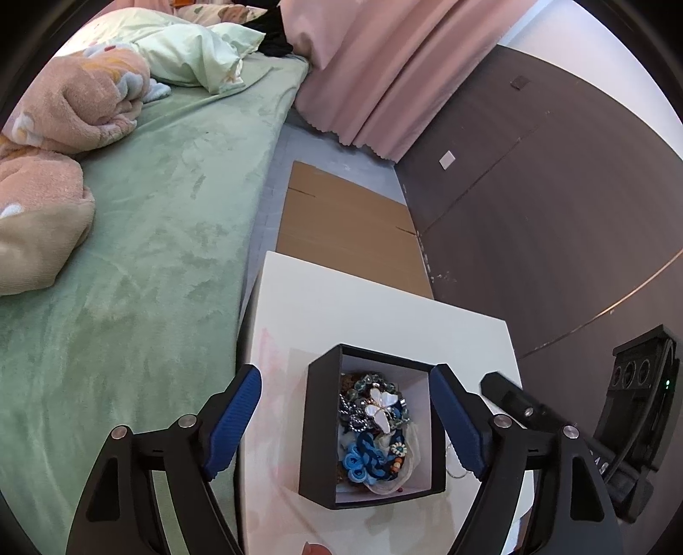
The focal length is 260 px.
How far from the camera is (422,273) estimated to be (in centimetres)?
112.9

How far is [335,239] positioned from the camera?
0.969 m

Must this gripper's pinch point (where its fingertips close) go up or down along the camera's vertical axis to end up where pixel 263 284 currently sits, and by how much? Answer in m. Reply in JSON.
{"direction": "up", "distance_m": 0.047}

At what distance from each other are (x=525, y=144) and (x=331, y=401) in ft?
3.655

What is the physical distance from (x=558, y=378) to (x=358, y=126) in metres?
1.477

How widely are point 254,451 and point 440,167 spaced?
139.7 centimetres

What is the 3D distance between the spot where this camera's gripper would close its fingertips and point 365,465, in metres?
0.096

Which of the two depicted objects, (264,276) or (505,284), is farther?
(505,284)

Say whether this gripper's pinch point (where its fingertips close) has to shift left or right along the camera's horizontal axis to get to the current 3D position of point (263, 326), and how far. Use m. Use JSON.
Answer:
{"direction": "left", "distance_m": 0.068}

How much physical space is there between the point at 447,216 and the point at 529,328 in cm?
63.9

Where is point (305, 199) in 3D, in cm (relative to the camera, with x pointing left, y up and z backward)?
(15.3, 39.7, -100.9)

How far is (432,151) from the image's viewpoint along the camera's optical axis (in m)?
1.241

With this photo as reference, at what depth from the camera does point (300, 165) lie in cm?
111.8

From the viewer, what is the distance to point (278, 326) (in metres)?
0.224

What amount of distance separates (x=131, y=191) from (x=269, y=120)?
0.320 metres

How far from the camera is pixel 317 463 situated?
150 mm

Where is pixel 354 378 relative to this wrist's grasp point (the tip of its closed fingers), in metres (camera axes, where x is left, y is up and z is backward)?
(-0.010, -0.034, -0.084)

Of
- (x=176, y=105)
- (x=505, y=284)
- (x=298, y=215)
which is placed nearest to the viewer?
(x=176, y=105)

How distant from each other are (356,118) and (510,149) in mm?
820

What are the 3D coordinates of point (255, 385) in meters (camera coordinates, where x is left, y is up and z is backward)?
(0.038, -0.038, -0.104)

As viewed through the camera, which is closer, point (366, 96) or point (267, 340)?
point (267, 340)

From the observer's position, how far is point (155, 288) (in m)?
0.180

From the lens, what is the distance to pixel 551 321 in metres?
0.591

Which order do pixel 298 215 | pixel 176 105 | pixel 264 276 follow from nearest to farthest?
pixel 264 276
pixel 176 105
pixel 298 215

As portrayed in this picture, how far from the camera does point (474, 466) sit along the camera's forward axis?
6.1 cm

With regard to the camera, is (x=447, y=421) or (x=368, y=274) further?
(x=368, y=274)

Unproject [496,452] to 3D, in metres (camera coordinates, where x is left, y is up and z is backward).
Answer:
(-0.046, -0.046, -0.058)
